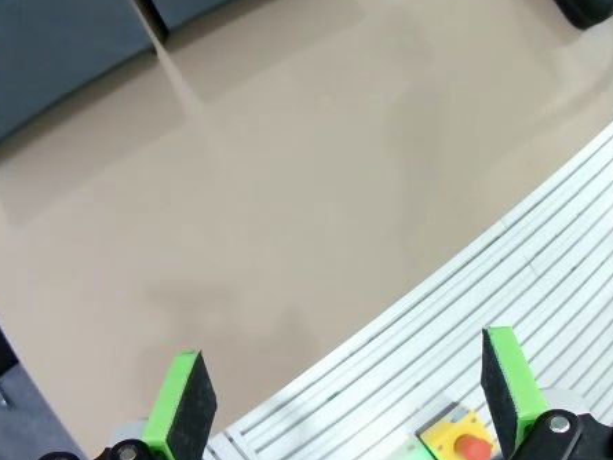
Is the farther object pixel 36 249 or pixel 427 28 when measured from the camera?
pixel 427 28

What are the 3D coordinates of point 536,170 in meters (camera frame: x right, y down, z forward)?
(0.278, -0.072, 0.558)

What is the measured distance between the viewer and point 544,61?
58.0 centimetres

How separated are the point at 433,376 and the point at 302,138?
1.224 feet

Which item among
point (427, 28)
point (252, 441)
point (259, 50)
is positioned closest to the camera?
point (259, 50)

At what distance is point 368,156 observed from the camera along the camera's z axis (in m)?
0.526

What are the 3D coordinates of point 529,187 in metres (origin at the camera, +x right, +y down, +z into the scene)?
(0.265, -0.049, 0.554)

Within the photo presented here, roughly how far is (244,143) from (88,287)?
215 mm

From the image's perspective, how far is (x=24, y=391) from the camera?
124.4 cm

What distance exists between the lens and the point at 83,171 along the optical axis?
477 millimetres

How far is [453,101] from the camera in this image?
0.550 metres

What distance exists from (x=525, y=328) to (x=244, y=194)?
1.518 feet

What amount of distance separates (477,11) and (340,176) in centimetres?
29.2

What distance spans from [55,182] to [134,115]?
108 mm

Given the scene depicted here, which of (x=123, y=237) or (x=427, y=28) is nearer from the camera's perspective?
(x=123, y=237)

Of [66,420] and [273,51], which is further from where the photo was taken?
[273,51]

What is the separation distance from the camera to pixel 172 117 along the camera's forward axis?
1.630ft

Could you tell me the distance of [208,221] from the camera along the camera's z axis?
493 millimetres

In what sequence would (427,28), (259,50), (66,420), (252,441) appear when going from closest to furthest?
(66,420), (259,50), (427,28), (252,441)

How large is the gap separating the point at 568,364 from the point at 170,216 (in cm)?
62.0

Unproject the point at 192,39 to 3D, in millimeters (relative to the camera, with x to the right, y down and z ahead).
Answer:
(-127, -206, 508)

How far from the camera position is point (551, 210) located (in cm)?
70.9

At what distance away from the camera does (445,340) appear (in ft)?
2.171
